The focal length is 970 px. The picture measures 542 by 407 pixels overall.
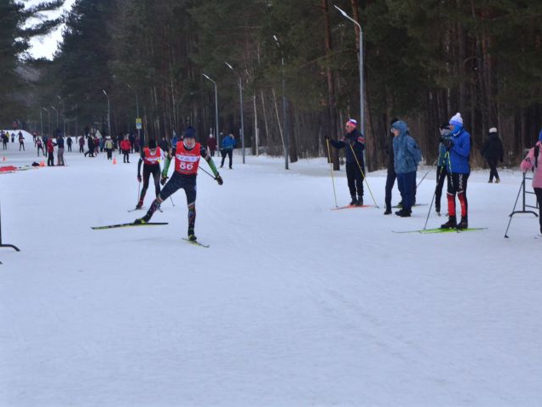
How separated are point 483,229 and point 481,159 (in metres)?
22.4

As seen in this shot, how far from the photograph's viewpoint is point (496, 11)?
37.8 metres

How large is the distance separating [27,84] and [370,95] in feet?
143

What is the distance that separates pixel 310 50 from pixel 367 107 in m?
7.90

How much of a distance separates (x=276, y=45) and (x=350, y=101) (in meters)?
5.51

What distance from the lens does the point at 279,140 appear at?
231ft

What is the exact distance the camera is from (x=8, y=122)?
79.7m

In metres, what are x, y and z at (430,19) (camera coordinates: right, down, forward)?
(6.26, -7.21, 37.99)

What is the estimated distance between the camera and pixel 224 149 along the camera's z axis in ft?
150

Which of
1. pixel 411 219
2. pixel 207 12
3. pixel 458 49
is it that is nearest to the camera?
pixel 411 219

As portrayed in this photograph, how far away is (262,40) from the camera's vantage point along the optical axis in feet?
170

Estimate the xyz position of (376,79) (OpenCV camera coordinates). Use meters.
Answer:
(4.51, -5.29, 41.56)

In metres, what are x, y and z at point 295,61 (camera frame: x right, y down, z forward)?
(1.09, -6.38, 43.56)

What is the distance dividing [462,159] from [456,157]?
0.36ft

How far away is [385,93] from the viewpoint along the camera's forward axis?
4212 centimetres

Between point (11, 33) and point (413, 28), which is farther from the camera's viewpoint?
point (11, 33)

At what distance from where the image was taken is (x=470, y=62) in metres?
41.2

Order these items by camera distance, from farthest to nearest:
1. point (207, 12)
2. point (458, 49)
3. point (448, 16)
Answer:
1. point (207, 12)
2. point (458, 49)
3. point (448, 16)

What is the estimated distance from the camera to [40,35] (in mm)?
79008

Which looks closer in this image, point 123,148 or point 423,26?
point 423,26

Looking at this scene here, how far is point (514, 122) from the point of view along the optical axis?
4165 cm

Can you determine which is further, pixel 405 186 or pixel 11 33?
pixel 11 33

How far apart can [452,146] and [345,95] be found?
2800 cm
